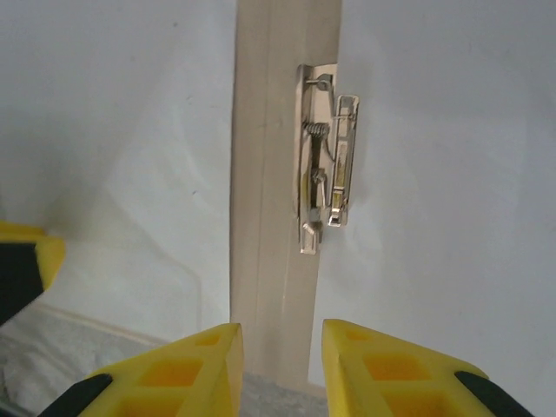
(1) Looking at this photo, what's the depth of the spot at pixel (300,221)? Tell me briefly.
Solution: That's 20.0 cm.
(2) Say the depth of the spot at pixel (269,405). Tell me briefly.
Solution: Roughly 24.2 cm from the viewpoint.
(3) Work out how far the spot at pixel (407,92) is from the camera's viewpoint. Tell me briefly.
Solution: 16.7 cm from the camera.
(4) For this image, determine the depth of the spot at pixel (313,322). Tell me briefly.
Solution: Looks like 21.4 cm.
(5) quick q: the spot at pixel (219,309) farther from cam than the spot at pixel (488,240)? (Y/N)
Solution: Y
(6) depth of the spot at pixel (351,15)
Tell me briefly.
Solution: Approximately 16.7 cm.
